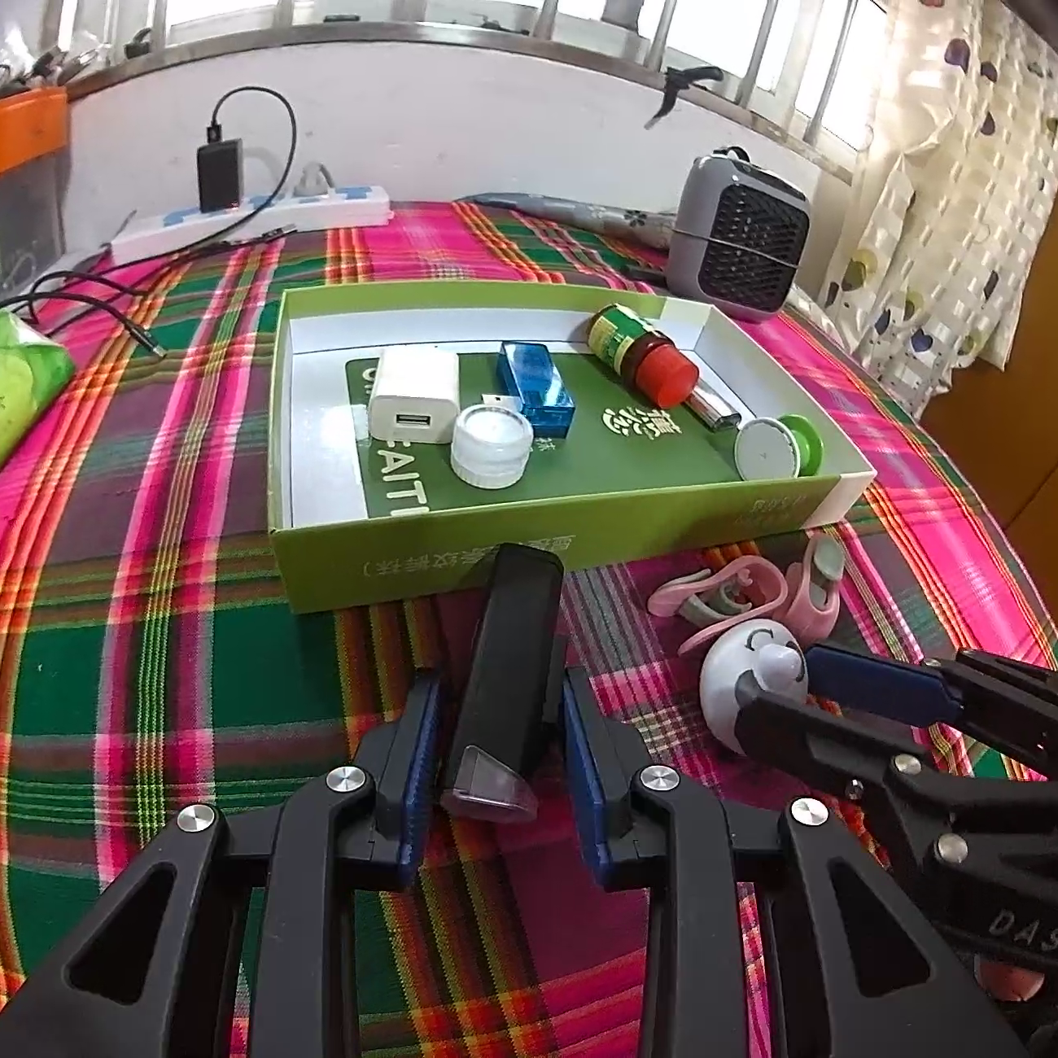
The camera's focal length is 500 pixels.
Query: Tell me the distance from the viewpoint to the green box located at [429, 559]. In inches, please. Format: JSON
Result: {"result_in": 5.1}
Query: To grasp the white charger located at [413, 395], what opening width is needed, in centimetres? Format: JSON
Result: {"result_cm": 3.1}
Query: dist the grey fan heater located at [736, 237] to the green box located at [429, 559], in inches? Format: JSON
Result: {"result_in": 13.7}
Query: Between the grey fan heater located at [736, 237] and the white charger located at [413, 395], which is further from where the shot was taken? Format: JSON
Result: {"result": "grey fan heater"}
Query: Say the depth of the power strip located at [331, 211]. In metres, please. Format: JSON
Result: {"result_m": 0.339}
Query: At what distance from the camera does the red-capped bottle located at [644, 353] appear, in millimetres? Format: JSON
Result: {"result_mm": 214}
